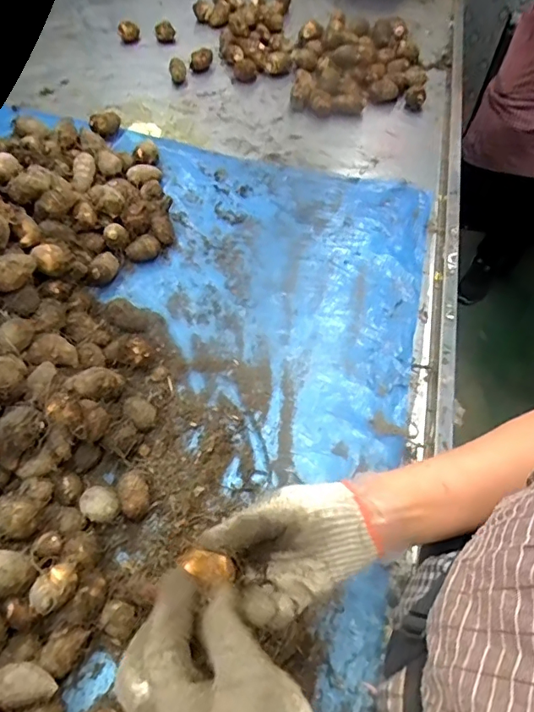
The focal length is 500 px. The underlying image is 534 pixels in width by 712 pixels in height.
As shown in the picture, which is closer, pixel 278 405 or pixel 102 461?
pixel 102 461

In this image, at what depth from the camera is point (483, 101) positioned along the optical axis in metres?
1.213

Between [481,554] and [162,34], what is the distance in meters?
1.116

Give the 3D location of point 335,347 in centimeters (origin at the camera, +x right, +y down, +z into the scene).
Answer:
(9.1, -1.2, 66.5)

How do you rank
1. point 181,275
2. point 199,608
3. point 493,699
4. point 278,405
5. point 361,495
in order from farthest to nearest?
point 181,275
point 278,405
point 361,495
point 199,608
point 493,699

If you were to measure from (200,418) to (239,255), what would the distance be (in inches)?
10.54

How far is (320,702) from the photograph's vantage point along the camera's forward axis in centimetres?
45.7

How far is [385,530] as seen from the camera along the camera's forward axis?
368mm

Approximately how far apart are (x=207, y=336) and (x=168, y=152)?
36.4 centimetres

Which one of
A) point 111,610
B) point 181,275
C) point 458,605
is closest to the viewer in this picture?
point 458,605

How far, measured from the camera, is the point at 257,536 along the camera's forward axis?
35.5 cm

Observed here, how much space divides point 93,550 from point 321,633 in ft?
0.780

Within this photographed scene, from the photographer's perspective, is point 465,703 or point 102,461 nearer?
point 465,703

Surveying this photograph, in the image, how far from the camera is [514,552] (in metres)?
0.251

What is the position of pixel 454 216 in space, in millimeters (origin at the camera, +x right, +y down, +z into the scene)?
(281, -208, 751)

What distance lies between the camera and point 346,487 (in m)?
0.377

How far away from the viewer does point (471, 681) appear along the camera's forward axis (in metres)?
0.237

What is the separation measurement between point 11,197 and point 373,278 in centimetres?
49.8

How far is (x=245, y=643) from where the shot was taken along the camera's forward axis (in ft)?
1.001

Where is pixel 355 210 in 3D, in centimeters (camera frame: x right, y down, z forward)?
(13.9, -22.9, 79.0)

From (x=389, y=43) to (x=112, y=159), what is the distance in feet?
1.970

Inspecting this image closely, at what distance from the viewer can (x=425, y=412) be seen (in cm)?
61.3

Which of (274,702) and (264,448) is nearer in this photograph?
(274,702)
